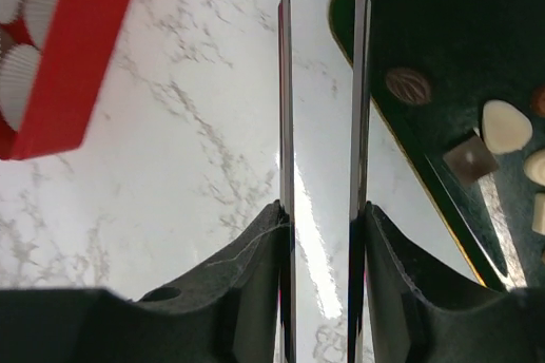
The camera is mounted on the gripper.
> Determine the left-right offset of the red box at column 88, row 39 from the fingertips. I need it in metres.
Roughly 0.181 metres left.
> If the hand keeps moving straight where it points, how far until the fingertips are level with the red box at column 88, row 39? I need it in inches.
Looks like 7.5 inches.
